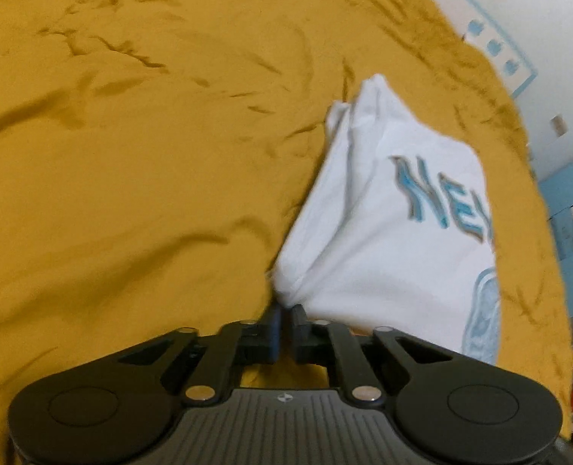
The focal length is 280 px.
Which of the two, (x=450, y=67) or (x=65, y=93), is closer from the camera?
(x=65, y=93)

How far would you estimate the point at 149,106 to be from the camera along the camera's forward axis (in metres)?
0.15

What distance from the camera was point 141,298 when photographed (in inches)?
4.07

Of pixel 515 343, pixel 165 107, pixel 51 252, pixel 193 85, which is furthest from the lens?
pixel 515 343

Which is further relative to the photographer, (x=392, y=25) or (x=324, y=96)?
(x=392, y=25)

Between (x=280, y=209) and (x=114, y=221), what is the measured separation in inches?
3.66

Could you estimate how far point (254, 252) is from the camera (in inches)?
5.55

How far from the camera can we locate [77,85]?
0.419 feet

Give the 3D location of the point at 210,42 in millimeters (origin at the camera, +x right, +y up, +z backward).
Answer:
(-72, 182, -218)

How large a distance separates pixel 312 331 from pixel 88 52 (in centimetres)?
24.7

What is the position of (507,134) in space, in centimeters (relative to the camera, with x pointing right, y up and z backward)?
(98.0, 44.7, -91.0)

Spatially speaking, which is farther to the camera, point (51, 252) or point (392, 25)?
point (392, 25)

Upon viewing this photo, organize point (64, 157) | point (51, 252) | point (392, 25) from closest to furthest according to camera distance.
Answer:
point (51, 252) < point (64, 157) < point (392, 25)

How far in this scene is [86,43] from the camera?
14.7 centimetres

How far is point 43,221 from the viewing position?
0.09 meters

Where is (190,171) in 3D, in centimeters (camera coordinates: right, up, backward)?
(-5.1, 3.3, -14.4)

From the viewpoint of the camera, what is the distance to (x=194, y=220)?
130 millimetres

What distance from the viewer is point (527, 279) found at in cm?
35.1

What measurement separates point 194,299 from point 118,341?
0.04 metres

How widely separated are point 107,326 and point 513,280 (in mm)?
469

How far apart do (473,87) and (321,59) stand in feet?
3.17

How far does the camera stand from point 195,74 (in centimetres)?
18.9

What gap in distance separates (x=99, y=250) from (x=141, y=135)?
7.3cm
